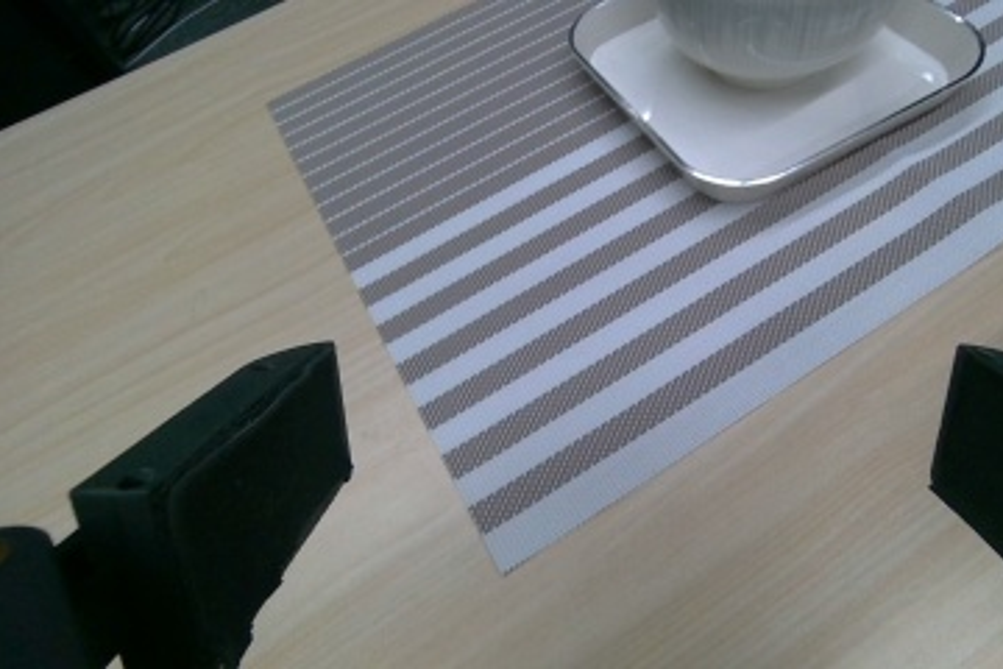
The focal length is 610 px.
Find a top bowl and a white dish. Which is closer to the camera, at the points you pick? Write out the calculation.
Top bowl: at (764, 43), depth ≈ 23.8 cm
White dish: at (748, 137), depth ≈ 27.6 cm
Compare the depths: 23.8 < 27.6
Closer: top bowl
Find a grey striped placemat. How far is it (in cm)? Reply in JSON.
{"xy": [603, 308], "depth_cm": 24.3}
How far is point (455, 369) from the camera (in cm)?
23.8
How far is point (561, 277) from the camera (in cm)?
25.3
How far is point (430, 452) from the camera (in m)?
0.222
